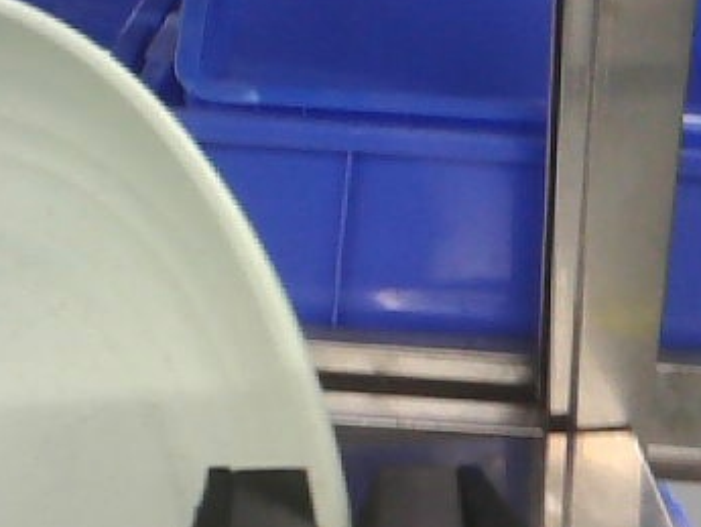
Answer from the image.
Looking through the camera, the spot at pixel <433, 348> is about 67 centimetres away.
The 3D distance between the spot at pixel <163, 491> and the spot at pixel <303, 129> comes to 48 centimetres.
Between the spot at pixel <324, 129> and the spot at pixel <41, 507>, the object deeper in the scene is the spot at pixel <324, 129>.
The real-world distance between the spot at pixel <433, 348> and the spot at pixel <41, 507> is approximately 52 centimetres.
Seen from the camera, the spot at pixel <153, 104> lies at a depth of 13 centimetres.
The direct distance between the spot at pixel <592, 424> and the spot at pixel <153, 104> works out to 55 centimetres.
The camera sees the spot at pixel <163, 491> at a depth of 15 centimetres.
